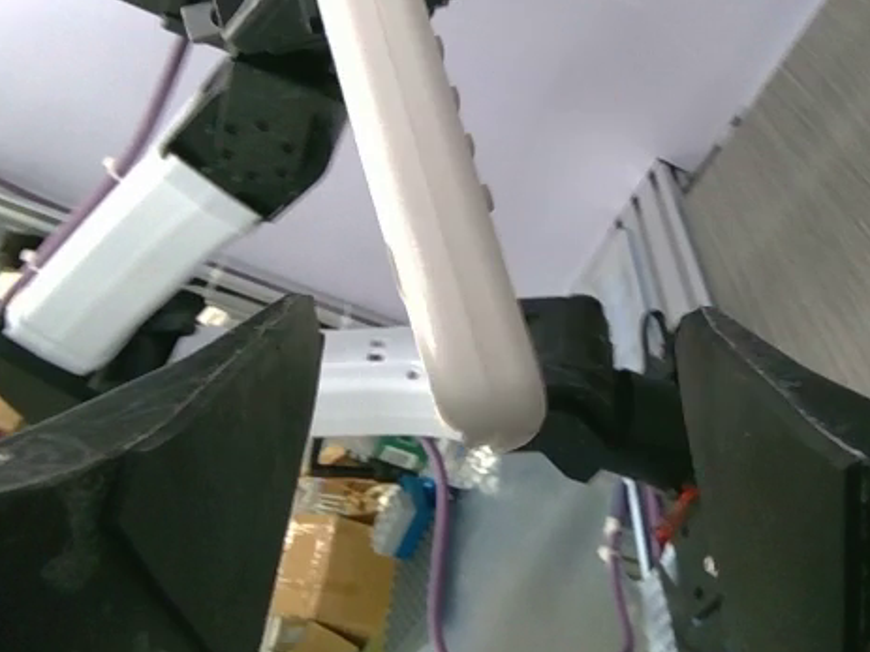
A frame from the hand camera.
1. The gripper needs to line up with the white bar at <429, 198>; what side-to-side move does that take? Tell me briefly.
Just about 9 mm left.
